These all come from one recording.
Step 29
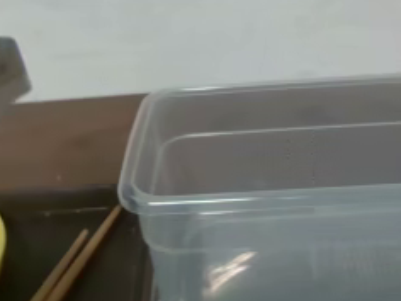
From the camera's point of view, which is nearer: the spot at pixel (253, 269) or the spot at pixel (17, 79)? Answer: the spot at pixel (17, 79)
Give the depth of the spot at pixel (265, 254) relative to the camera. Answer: roughly 27.0cm
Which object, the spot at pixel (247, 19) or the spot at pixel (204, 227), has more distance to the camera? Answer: the spot at pixel (247, 19)
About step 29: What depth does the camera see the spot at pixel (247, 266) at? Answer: roughly 27.5cm
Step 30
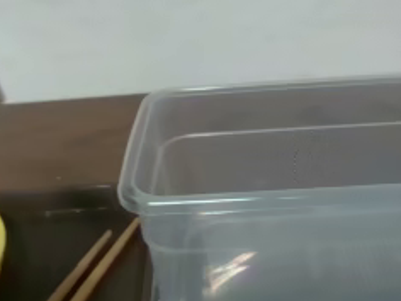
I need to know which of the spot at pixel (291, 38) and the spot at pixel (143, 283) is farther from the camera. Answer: the spot at pixel (291, 38)
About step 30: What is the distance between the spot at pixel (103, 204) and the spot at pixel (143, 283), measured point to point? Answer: roughly 9.8cm
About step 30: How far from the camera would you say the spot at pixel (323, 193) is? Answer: roughly 24.5cm
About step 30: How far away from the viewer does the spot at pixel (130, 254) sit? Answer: roughly 37.3cm
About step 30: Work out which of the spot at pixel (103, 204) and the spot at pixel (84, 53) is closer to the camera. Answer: the spot at pixel (103, 204)
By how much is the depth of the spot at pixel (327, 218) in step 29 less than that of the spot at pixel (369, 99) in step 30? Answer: 10.0cm
